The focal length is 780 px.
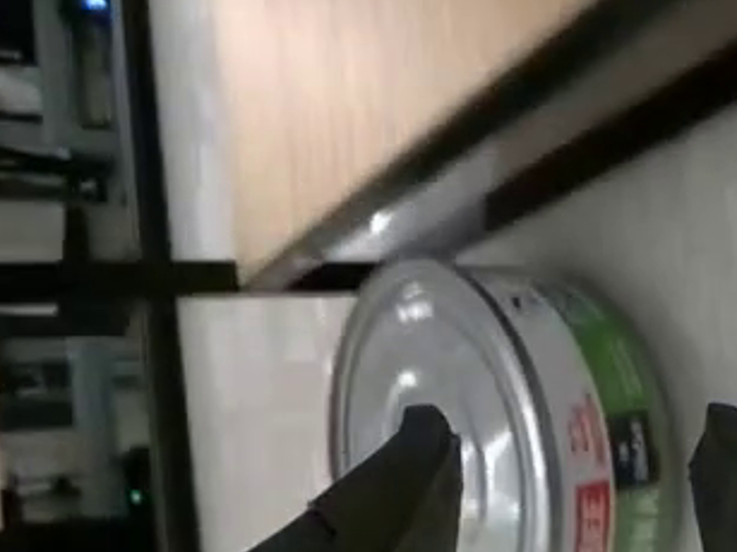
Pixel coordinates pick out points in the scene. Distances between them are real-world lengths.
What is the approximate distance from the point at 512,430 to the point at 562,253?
0.05m

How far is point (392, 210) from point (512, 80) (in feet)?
0.17

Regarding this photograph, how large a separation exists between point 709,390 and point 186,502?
356mm

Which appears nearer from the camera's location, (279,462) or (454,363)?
(454,363)

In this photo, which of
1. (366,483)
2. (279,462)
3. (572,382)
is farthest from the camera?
(279,462)

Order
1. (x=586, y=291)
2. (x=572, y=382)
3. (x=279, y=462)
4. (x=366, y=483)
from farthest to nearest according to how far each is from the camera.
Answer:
(x=279, y=462), (x=586, y=291), (x=572, y=382), (x=366, y=483)

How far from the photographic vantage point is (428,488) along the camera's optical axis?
0.08 meters

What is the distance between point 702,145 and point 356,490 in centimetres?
10.6

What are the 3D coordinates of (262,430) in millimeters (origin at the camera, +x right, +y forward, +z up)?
(-44, 348, -68)

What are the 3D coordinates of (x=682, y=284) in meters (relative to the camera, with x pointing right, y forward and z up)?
(0.064, 0.150, -0.002)

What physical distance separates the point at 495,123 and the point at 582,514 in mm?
74

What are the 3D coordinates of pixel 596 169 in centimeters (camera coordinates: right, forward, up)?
(5.1, 17.1, 2.4)

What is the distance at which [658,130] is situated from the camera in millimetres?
154

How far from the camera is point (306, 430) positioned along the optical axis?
1.019 ft

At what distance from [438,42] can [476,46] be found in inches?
0.47

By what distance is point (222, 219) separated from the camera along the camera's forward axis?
0.39m

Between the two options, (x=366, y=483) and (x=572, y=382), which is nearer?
(x=366, y=483)

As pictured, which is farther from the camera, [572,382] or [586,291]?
[586,291]

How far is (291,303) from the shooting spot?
1.059ft

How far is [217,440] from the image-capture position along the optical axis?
401mm

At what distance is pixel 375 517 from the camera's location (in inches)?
2.85

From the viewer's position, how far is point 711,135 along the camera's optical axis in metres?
0.14

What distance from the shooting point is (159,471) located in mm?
447
